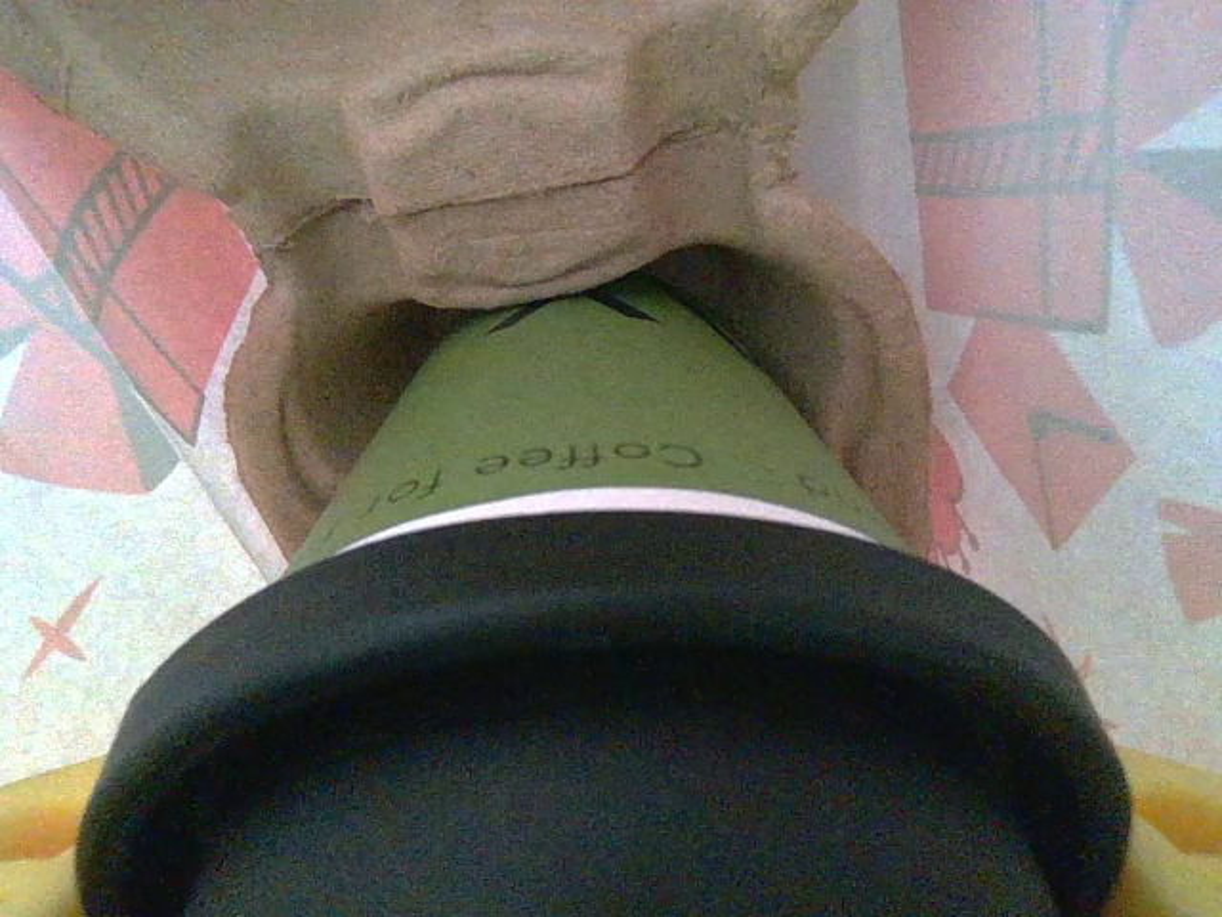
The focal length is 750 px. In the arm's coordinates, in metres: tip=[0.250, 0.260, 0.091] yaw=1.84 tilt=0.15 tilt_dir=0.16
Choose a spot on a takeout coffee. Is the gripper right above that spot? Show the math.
Takeout coffee: pixel (611, 459)
Going straight down, the gripper lands at: (619, 409)
Error right in the picture ≈ 0.000 m
Error up in the picture ≈ 0.045 m (measured parallel to the ground, though from here the point appears below the landing spot)
Picture right, in the arm's axes = (cos(yaw), sin(yaw)) = (cos(1.84), sin(1.84)) = (-0.266, 0.964)
Picture up, in the arm's axes = (-sin(yaw), cos(yaw)) = (-0.964, -0.266)
Move = error right · picture right + error up · picture up = 0.000 · (-0.266, 0.964) + 0.045 · (-0.964, -0.266) = (-0.043, -0.012) m
Target = tip + move = (0.250, 0.260) + (-0.043, -0.012) = (0.207, 0.248) m
Distance to move = √((-0.043)² + (-0.012)²) = 0.045 m
Lined up (within 0.02 m)? 0.045 ≥ 0.02, so no
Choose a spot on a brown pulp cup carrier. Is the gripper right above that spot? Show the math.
Brown pulp cup carrier: pixel (573, 153)
Going straight down, the gripper lands at: (619, 409)
Error right in the picture ≈ -0.006 m
Error up in the picture ≈ 0.060 m
Picture right, in the arm's axes = (cos(yaw), sin(yaw)) = (cos(1.84), sin(1.84)) = (-0.266, 0.964)
Picture up, in the arm's axes = (-sin(yaw), cos(yaw)) = (-0.964, -0.266)
Move = error right · picture right + error up · picture up = -0.006 · (-0.266, 0.964) + 0.060 · (-0.964, -0.266) = (-0.056, -0.022) m
Target = tip + move = (0.250, 0.260) + (-0.056, -0.022) = (0.194, 0.238) m
Distance to move = √((-0.056)² + (-0.022)²) = 0.060 m
Lined up (within 0.02 m)? 0.060 ≥ 0.02, so no
